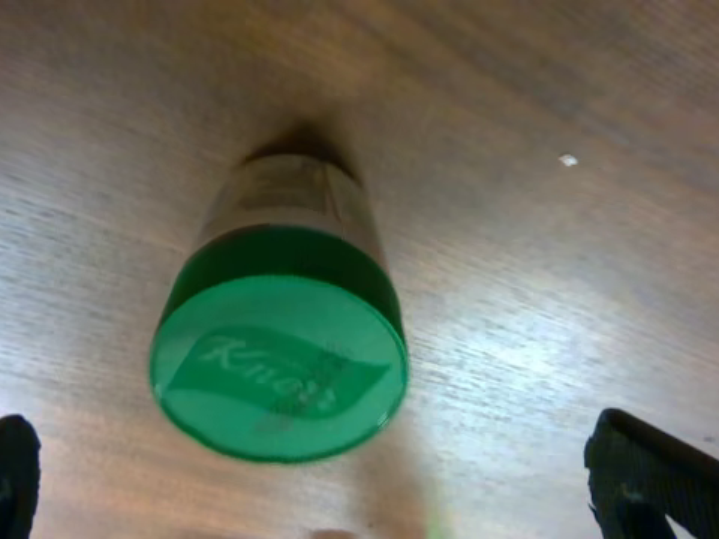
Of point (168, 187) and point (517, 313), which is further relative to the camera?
point (517, 313)

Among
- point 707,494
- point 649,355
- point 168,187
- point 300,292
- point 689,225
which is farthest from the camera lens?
point 649,355

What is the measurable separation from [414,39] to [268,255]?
9.5 centimetres

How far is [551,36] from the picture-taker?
16.2 cm

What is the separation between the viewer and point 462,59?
0.163 meters

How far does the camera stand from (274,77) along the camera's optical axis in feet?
0.528

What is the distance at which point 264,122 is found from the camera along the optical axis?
16.8 cm

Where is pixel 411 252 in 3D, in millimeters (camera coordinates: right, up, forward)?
(21, 7, 202)

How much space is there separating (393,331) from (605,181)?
0.126 m

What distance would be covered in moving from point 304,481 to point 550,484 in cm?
14.8

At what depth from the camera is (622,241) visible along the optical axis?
8.14 inches

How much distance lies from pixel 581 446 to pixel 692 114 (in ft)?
0.616

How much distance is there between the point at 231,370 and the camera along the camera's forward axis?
0.118 metres

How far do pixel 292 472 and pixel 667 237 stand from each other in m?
0.221

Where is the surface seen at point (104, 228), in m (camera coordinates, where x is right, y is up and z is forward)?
(-0.099, 0.016, 0.185)

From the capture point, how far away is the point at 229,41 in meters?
0.154

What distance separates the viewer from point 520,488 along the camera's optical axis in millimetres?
297

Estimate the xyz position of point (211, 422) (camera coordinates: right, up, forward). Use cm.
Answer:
(-3.9, -4.0, 12.7)

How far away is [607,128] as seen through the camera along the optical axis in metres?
0.180

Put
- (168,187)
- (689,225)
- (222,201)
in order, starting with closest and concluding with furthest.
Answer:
(222,201)
(168,187)
(689,225)

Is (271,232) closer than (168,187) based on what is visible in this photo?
Yes

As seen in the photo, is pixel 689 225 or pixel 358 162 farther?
pixel 689 225

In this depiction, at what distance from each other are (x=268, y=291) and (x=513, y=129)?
11.7cm
